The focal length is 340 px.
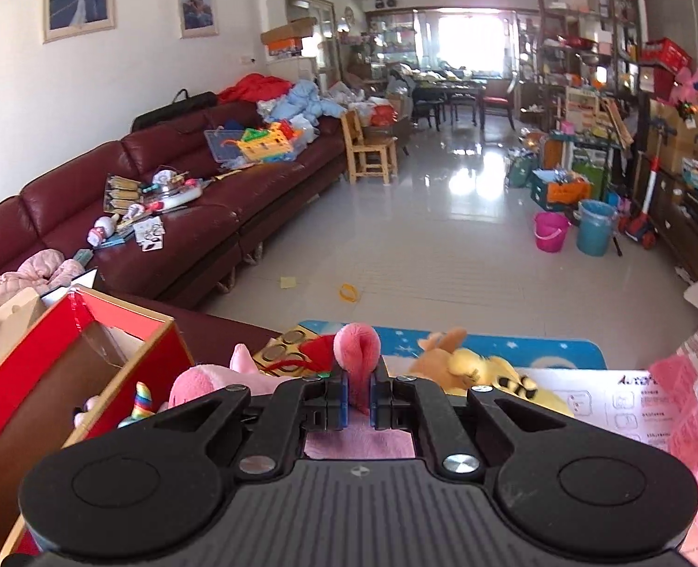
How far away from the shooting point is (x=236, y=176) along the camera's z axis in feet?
5.802

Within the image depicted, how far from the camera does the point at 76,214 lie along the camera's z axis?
125.7 centimetres

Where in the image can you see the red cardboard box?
(132,345)

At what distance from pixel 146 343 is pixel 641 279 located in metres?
1.879

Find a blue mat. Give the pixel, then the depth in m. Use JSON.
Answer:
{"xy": [536, 350], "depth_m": 0.509}

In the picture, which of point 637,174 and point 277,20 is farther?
point 277,20

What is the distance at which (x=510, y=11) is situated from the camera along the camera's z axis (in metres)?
3.459

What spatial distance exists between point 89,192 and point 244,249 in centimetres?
87.4

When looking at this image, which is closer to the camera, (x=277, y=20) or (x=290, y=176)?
(x=290, y=176)

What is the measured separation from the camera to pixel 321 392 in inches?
3.95

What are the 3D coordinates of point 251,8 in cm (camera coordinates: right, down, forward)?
(-89.9, -245.8, 230.2)

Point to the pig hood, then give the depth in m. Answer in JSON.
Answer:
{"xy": [358, 348], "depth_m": 0.118}

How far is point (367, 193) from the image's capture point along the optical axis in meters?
2.424

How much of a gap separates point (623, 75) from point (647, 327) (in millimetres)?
1968

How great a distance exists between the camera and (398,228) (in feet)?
6.362

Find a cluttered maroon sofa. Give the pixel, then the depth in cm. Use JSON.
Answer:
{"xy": [164, 202], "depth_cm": 142.6}

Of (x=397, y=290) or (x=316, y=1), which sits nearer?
(x=397, y=290)

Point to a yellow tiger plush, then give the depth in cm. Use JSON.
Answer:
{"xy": [481, 369], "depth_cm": 35.1}

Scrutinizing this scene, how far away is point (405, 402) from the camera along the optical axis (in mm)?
93

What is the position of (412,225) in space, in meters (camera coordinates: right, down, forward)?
(0.363, -0.332, 1.948)

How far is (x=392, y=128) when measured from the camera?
2579mm

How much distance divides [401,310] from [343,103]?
1.972 m
